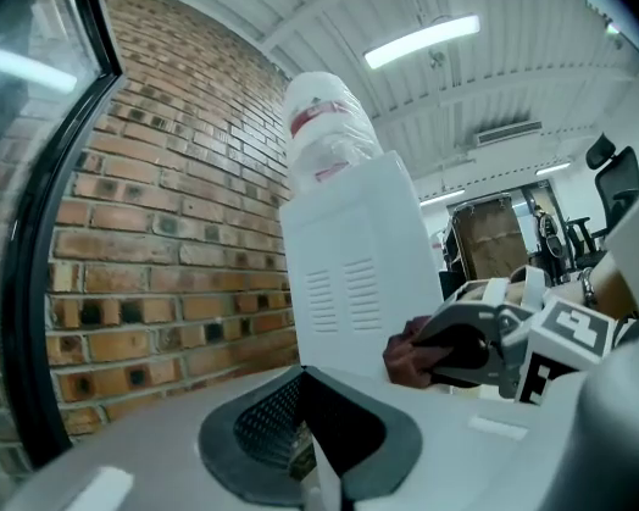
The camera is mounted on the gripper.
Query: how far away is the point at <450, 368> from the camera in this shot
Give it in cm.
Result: Roughly 16.7 cm.
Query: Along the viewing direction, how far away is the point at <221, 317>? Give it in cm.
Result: About 37.2 cm.
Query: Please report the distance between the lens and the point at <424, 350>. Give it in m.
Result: It's about 0.183 m away.
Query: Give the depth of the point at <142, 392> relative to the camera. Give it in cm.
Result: Somewhere near 18.3 cm.
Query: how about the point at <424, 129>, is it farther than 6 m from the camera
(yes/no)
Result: no
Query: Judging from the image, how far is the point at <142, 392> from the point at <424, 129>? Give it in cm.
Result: Around 381.9 cm.
